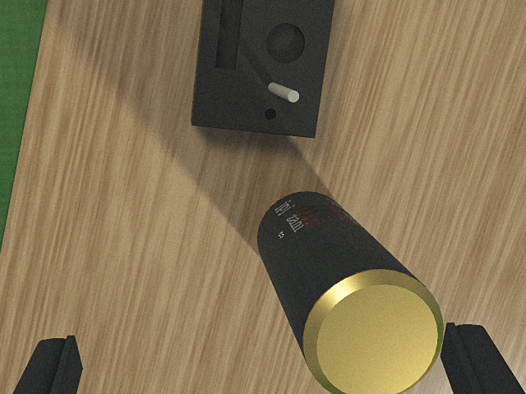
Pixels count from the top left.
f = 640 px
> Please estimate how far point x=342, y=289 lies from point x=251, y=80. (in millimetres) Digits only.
132
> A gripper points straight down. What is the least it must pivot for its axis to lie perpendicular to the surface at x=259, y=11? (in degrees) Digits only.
0
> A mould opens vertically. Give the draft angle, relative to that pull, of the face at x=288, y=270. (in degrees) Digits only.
0
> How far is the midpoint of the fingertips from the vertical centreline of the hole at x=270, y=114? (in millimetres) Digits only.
42
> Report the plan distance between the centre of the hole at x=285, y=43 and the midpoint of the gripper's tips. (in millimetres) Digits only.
72
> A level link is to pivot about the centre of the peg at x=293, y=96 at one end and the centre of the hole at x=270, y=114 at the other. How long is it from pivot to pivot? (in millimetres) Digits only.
13
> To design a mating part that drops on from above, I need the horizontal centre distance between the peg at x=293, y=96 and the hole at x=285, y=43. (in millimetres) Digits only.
22
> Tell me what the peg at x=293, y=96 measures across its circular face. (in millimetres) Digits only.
5
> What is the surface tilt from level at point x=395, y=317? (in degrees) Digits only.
0
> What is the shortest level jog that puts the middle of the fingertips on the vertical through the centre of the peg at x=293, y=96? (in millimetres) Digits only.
52
